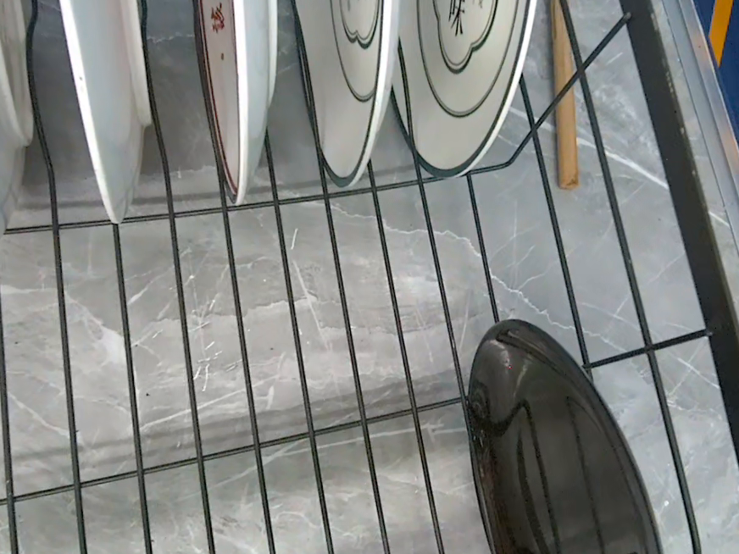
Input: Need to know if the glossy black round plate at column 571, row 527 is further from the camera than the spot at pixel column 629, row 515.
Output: yes
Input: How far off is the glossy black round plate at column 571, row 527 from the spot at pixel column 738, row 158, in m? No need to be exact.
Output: 0.35 m
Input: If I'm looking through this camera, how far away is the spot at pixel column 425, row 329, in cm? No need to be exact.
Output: 32 cm
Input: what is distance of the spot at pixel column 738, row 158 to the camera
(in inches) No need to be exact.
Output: 16 in
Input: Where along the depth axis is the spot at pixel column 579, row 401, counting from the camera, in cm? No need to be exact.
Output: 19 cm
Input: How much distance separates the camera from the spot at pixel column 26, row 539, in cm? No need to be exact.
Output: 29 cm
